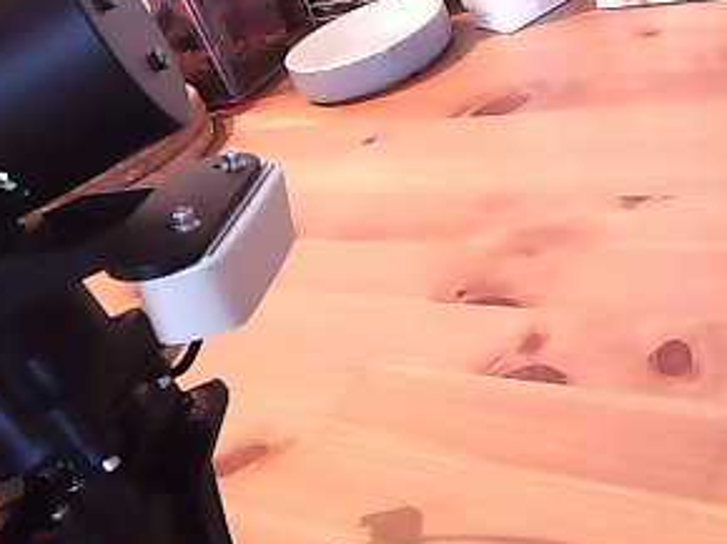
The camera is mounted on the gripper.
* **point column 550, row 287 z distance from camera:** 51.3 cm.
* **less depth (point column 48, row 36 vs point column 500, row 56):** Point column 48, row 36.
* **point column 116, row 256/point column 715, row 389 closer to camera:** Point column 116, row 256.
* **point column 550, row 287 → point column 610, row 211 length:** 6.2 cm.
* **camera-to-point column 329, row 307 distance:** 58.4 cm.
